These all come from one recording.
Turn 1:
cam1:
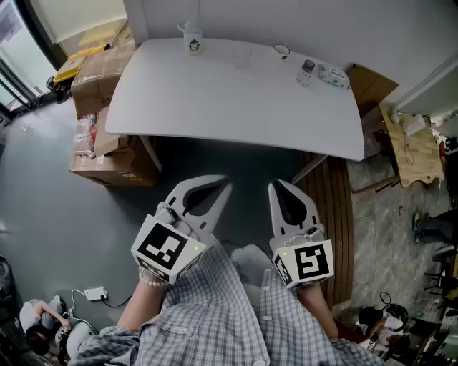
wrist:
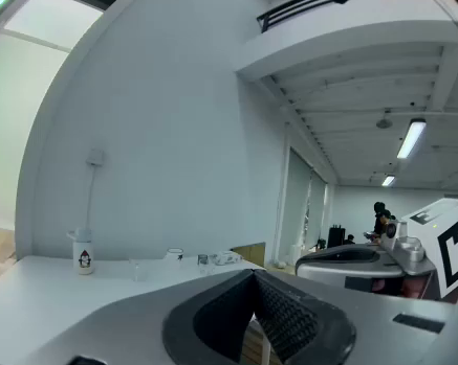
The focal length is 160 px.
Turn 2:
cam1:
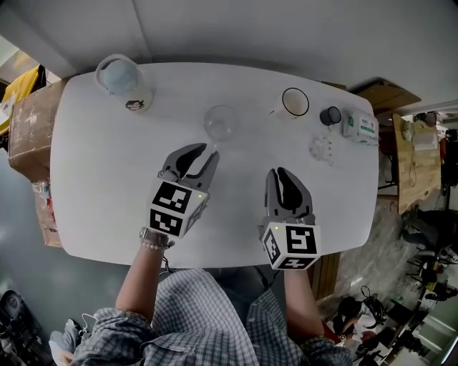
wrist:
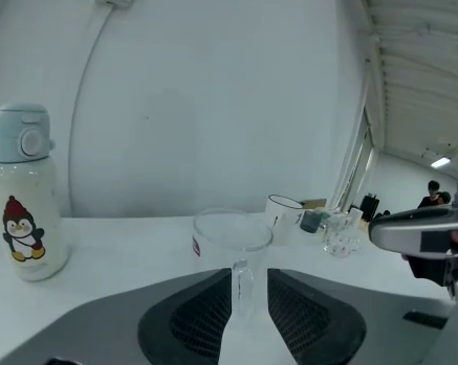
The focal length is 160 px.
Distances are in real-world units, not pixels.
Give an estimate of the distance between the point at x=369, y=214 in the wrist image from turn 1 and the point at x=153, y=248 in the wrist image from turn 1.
5556 mm
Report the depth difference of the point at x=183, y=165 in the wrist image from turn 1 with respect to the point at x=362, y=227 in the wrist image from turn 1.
-2695 mm
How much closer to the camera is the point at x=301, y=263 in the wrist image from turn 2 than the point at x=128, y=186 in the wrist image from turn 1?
575 mm
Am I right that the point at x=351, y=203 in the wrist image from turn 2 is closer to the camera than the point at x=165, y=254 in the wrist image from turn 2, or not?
no
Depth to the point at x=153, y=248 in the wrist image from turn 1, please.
905 mm
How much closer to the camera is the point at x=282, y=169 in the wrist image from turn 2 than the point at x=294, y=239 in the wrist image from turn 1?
2142 mm
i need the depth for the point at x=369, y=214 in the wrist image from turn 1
3691 mm
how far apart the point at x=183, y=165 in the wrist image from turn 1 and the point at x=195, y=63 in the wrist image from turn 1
838 mm
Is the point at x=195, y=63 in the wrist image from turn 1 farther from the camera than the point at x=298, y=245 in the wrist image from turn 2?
yes
